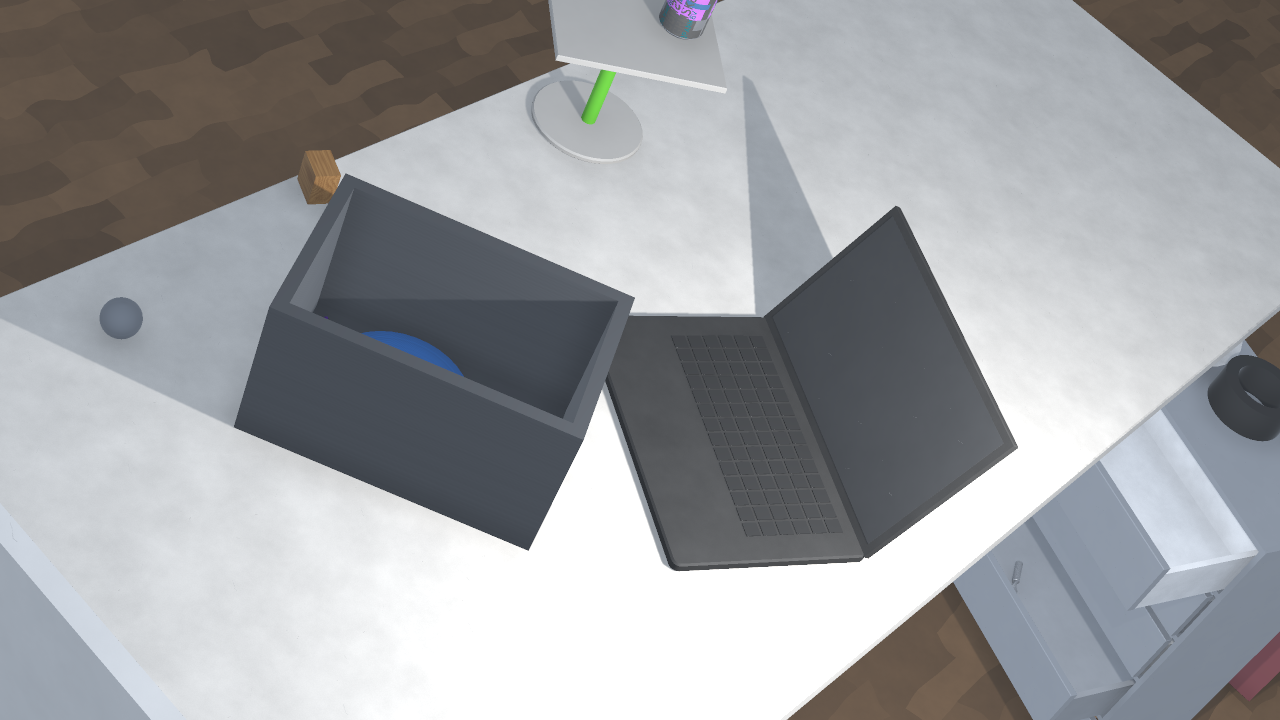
[request] Guess how far the laptop at pixel (807,414) is from the lens.
[reply] Approximately 6.8ft
[request] What's the range from the camera to point (862,409)?
[reply] Approximately 6.7ft
[request] Point (837,33) and the ball at pixel (121,318): which of them is farther from the lens?
[reply] Point (837,33)
